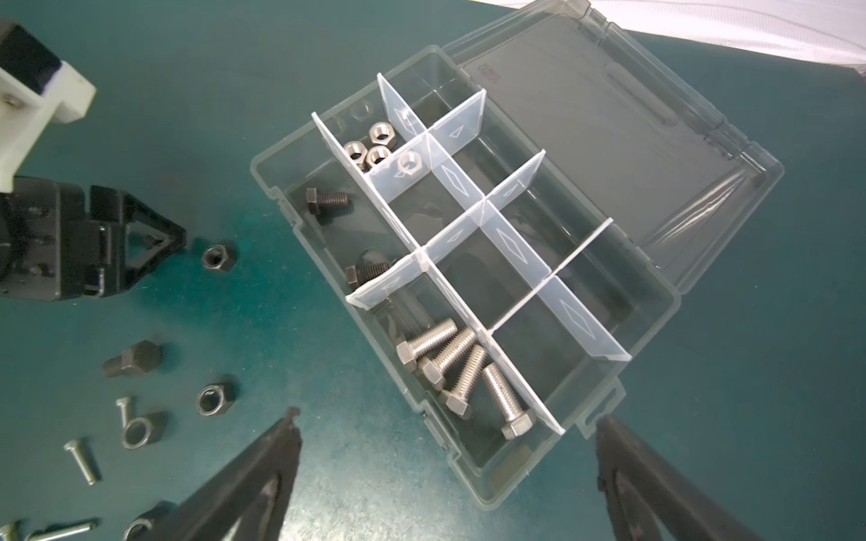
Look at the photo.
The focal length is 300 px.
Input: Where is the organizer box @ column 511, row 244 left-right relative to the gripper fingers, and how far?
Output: 5.8 cm to the right
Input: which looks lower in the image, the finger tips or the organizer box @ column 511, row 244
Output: the finger tips
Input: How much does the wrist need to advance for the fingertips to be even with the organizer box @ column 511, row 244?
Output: 16.7 cm
